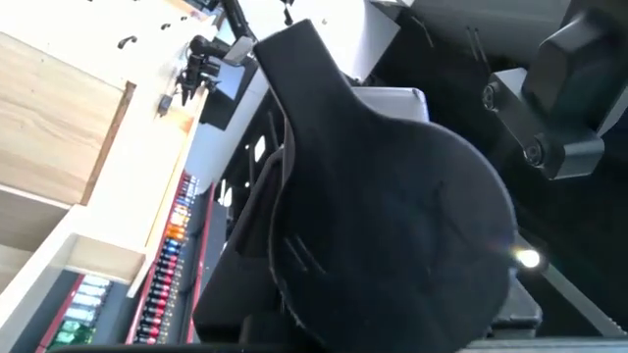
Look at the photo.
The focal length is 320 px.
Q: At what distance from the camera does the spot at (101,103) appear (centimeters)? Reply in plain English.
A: Looking through the camera, the spot at (101,103) is about 61.9 centimeters away.
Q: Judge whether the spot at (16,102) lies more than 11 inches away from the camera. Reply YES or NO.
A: YES.
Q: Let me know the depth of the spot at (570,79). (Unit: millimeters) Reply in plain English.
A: The spot at (570,79) lies at roughly 189 millimeters from the camera.
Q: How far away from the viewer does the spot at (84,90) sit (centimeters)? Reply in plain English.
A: The distance from the camera to the spot at (84,90) is 60.2 centimeters.
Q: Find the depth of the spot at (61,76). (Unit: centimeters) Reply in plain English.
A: The spot at (61,76) sits 58.5 centimeters from the camera.
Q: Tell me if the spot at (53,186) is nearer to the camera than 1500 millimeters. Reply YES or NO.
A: YES.
